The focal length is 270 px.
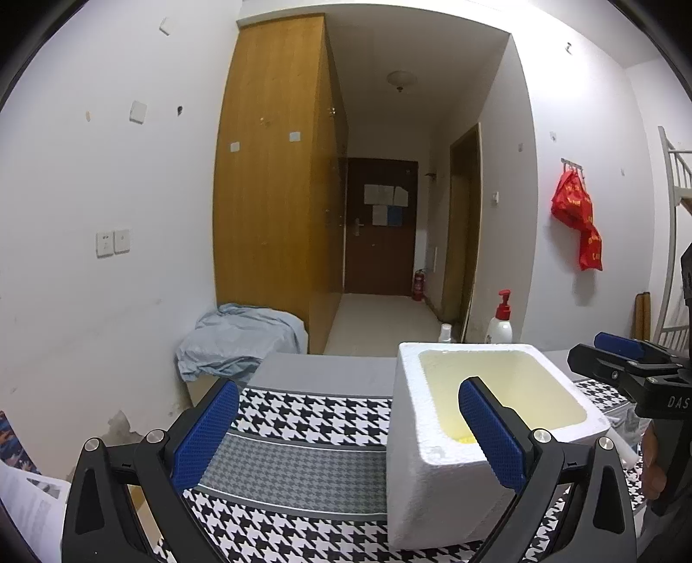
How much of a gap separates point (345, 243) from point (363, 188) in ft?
2.835

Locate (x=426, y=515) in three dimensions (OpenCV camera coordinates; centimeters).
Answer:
(5.7, 15.6, 14.2)

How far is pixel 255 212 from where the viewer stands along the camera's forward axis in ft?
4.445

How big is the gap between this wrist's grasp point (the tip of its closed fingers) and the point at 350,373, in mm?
417

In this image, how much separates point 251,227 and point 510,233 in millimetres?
1615

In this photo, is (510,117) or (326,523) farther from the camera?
(510,117)

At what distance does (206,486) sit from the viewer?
0.767ft

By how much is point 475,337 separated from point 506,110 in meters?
1.796

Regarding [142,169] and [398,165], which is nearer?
[142,169]

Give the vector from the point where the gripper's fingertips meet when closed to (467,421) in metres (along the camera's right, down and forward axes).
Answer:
(0.051, 0.016, -0.034)

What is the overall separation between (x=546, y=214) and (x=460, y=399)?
1586mm

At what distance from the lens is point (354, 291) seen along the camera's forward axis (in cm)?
406.4

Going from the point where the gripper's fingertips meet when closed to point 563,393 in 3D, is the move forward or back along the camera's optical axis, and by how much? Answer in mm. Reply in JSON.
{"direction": "forward", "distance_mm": 53}

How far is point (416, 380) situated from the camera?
22.1 centimetres

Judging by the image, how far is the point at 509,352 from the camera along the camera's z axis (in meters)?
0.272

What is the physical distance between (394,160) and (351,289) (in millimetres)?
2079

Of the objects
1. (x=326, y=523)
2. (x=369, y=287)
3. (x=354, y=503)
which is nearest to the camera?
(x=326, y=523)

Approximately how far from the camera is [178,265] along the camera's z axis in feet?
3.602

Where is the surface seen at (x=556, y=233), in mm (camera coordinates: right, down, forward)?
(1212, -397, 1163)

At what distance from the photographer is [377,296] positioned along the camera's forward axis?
12.987 ft

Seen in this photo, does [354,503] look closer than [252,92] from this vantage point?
Yes

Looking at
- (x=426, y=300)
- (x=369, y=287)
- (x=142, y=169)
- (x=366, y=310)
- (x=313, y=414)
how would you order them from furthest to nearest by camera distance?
(x=369, y=287), (x=426, y=300), (x=366, y=310), (x=142, y=169), (x=313, y=414)

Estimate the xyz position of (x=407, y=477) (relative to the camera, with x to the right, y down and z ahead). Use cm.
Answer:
(4.4, 13.1, 16.4)

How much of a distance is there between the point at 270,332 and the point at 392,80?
2502 millimetres

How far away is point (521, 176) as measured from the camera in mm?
1271

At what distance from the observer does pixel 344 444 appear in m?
0.341

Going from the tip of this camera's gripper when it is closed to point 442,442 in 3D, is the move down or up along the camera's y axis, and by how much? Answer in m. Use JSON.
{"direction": "down", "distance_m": 0.055}
